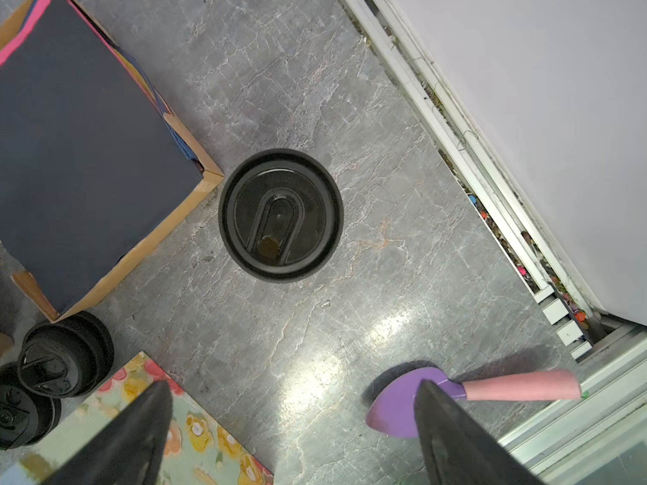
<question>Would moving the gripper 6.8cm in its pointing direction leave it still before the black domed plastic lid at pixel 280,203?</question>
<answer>yes</answer>
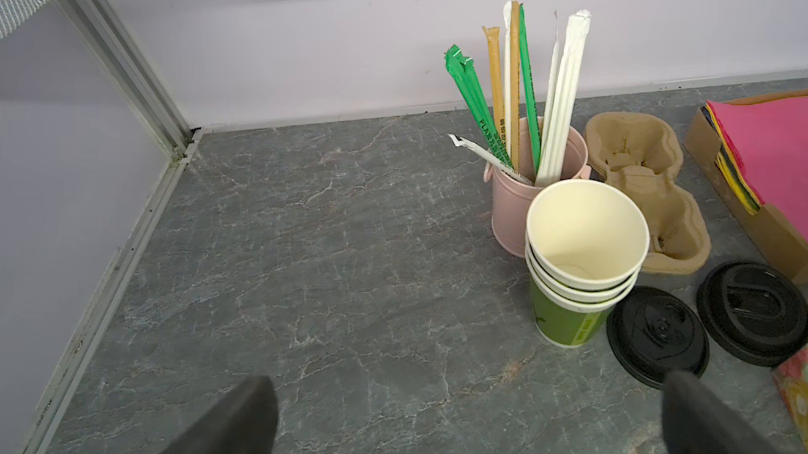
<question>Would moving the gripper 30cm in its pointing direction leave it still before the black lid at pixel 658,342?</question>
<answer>no</answer>
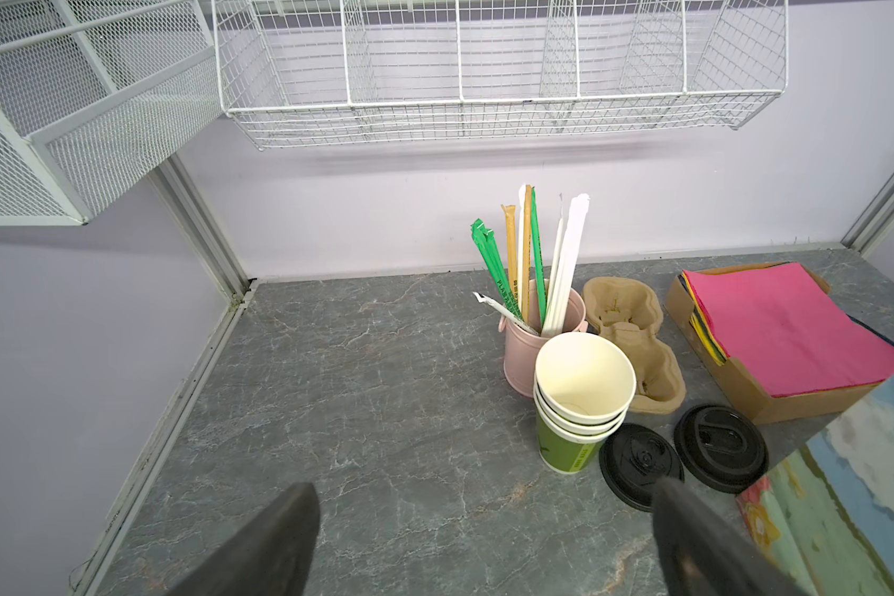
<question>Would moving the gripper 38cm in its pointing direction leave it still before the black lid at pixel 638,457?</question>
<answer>no</answer>
